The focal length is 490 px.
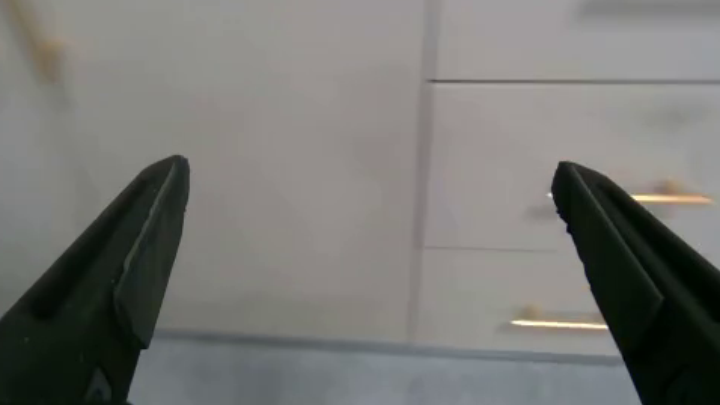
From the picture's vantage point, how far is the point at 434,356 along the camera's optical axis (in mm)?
847

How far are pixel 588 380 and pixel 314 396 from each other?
0.43 m

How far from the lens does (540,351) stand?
80.6cm

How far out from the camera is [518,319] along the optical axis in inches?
30.03

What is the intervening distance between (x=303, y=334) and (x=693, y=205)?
607 millimetres

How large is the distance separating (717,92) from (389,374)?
595 mm

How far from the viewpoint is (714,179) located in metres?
0.54

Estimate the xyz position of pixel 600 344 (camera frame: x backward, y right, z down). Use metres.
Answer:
(-0.786, 0.371, 0.219)

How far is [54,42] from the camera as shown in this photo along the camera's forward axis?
53.3 cm

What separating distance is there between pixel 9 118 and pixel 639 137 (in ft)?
2.53

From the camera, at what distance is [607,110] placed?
488 millimetres

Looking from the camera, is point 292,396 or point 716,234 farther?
point 292,396

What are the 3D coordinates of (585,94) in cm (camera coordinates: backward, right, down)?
(-47.6, 21.4, -10.4)

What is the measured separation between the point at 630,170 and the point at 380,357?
0.50 meters

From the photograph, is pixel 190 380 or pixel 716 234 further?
pixel 190 380

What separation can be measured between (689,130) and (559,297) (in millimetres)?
300

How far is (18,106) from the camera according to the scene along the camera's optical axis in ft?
2.05

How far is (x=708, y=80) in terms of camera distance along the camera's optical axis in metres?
0.46

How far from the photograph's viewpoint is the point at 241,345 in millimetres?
864

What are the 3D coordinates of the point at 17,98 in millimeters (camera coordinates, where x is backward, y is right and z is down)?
(-616, -447, -136)
